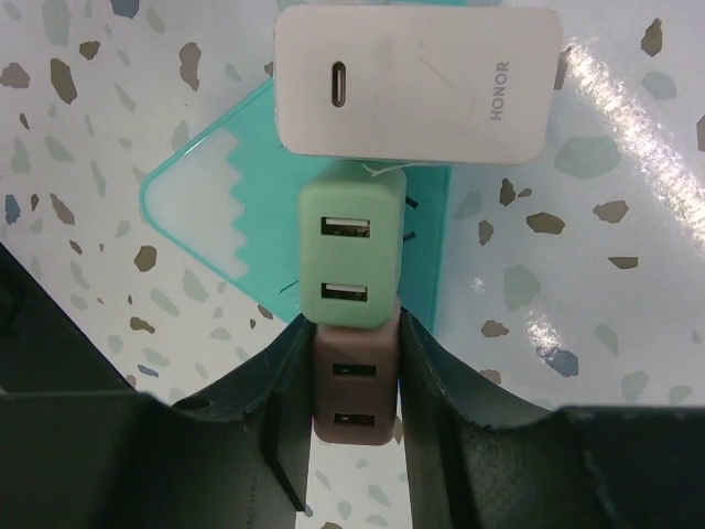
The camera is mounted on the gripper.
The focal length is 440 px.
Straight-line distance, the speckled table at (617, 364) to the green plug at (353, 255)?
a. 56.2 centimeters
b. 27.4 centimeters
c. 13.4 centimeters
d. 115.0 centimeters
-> c
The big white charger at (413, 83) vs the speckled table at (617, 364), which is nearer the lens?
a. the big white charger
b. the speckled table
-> a
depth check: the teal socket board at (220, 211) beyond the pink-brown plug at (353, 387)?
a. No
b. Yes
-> b
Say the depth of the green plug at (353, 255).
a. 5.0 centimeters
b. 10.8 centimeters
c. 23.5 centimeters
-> b
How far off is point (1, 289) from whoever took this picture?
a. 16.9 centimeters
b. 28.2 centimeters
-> b
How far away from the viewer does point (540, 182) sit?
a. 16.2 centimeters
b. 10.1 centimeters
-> a
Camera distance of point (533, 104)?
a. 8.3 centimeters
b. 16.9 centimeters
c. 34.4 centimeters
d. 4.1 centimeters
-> a
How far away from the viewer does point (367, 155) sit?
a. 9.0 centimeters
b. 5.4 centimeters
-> a
